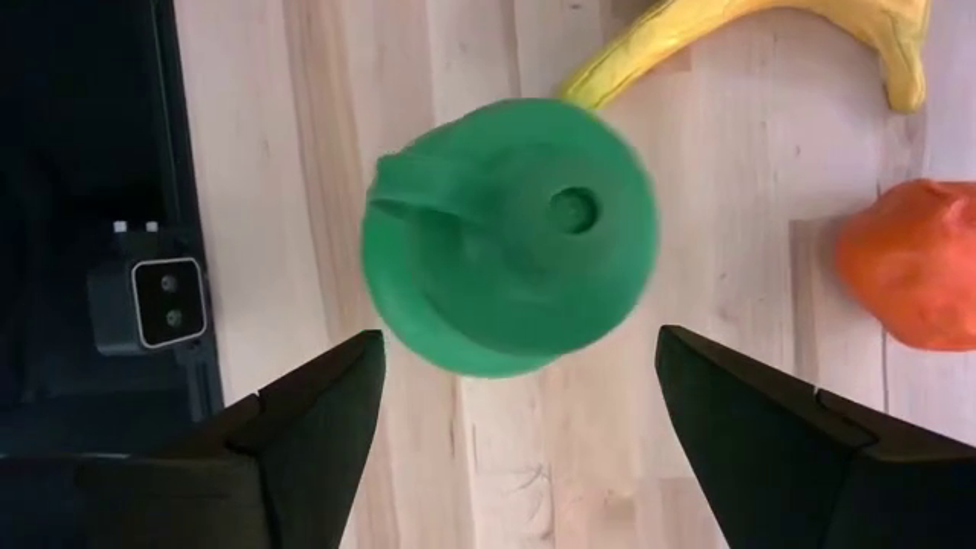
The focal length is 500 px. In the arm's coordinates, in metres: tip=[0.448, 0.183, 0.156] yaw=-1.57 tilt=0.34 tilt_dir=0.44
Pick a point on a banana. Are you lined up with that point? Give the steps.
Banana: pixel (886, 23)
Spot straight below the gripper: (551, 291)
Error right in the image: about 0.150 m
Error up in the image: about 0.125 m
Image right, in the arm's axes = (cos(yaw), sin(yaw)) = (cos(-1.57), sin(-1.57)) = (0.001, -1.000)
Image up, in the arm's axes = (-sin(yaw), cos(yaw)) = (1.000, 0.001)
Move = error right * image right + error up * image up = 0.150 * (0.001, -1.000) + 0.125 * (1.000, 0.001) = (0.125, -0.150) m
Target = tip + move = (0.448, 0.183) + (0.125, -0.150) = (0.573, 0.033) m
Length of the move = sqrt(0.125^2 + (-0.150)^2) = 0.195 m
Lined up (within 0.02 m)? 0.195 >= 0.02, so no
